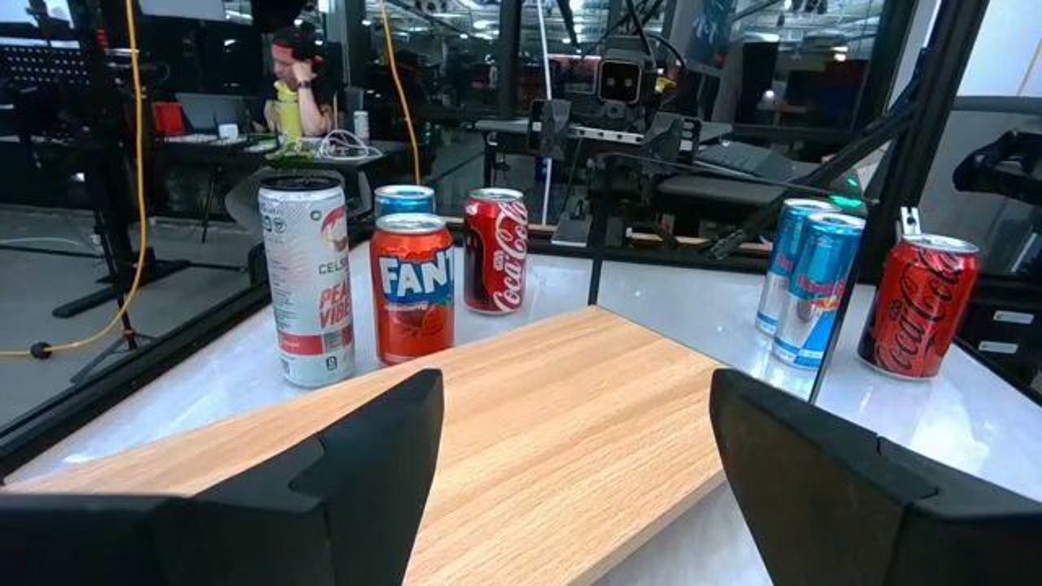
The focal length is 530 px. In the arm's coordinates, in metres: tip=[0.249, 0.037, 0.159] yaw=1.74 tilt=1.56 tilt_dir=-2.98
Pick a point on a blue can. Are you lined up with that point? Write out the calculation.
Blue can: at (831, 241)
Where the gripper would land if lowered vertically: below the image
Offset right in the image: about 0.251 m
Offset up in the image: about 0.337 m
Image right, in the arm's axes = (cos(yaw), sin(yaw)) = (cos(1.74), sin(1.74)) = (-0.168, 0.986)
Image up, in the arm's axes = (-sin(yaw), cos(yaw)) = (-0.986, -0.168)
Move = offset right * image right + offset up * image up = 0.251 * (-0.168, 0.986) + 0.337 * (-0.986, -0.168) = (-0.374, 0.191) m
Goal = tip + move = (0.249, 0.037) + (-0.374, 0.191) = (-0.125, 0.228) m
Length of the move = sqrt((-0.374)^2 + 0.191^2) = 0.420 m
Lined up (within 0.02 m)? 0.420 >= 0.02, so no
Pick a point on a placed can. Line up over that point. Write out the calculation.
Placed can: at (302, 197)
Where the gripper would land if lowered vertically: below the image
Offset right in the image: about -0.160 m
Offset up in the image: about 0.261 m
Image right, in the arm's axes = (cos(yaw), sin(yaw)) = (cos(1.74), sin(1.74)) = (-0.168, 0.986)
Image up, in the arm's axes = (-sin(yaw), cos(yaw)) = (-0.986, -0.168)
Move = offset right * image right + offset up * image up = -0.160 * (-0.168, 0.986) + 0.261 * (-0.986, -0.168) = (-0.230, -0.202) m
Goal = tip + move = (0.249, 0.037) + (-0.230, -0.202) = (0.019, -0.165) m
Length of the move = sqrt((-0.230)^2 + (-0.202)^2) = 0.306 m
Lined up to begin with (within 0.02 m)? 0.306 >= 0.02, so no
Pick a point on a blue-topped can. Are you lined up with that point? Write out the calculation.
Blue-topped can: at (399, 197)
Where the gripper would land if lowered vertically: below the image
Offset right in the image: about -0.116 m
Offset up in the image: about 0.355 m
Image right, in the arm's axes = (cos(yaw), sin(yaw)) = (cos(1.74), sin(1.74)) = (-0.168, 0.986)
Image up, in the arm's axes = (-sin(yaw), cos(yaw)) = (-0.986, -0.168)
Move = offset right * image right + offset up * image up = -0.116 * (-0.168, 0.986) + 0.355 * (-0.986, -0.168) = (-0.331, -0.174) m
Goal = tip + move = (0.249, 0.037) + (-0.331, -0.174) = (-0.082, -0.137) m
Length of the move = sqrt((-0.331)^2 + (-0.174)^2) = 0.374 m
Lined up (within 0.02 m)? 0.374 >= 0.02, so no
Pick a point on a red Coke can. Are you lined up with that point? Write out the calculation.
Red Coke can: at (494, 214)
Where the gripper would land if lowered vertically: below the image
Offset right in the image: about -0.038 m
Offset up in the image: about 0.414 m
Image right, in the arm's axes = (cos(yaw), sin(yaw)) = (cos(1.74), sin(1.74)) = (-0.168, 0.986)
Image up, in the arm's axes = (-sin(yaw), cos(yaw)) = (-0.986, -0.168)
Move = offset right * image right + offset up * image up = -0.038 * (-0.168, 0.986) + 0.414 * (-0.986, -0.168) = (-0.402, -0.107) m
Goal = tip + move = (0.249, 0.037) + (-0.402, -0.107) = (-0.153, -0.070) m
Length of the move = sqrt((-0.402)^2 + (-0.107)^2) = 0.416 m
Lined up (within 0.02 m)? 0.416 >= 0.02, so no
